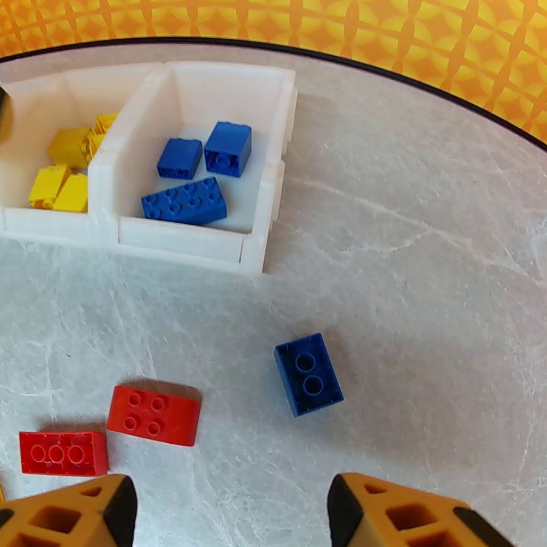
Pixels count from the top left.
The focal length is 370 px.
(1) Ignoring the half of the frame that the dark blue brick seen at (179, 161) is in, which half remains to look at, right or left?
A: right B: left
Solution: A: right
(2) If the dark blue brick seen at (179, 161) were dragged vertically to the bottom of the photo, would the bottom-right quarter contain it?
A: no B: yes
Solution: A: no
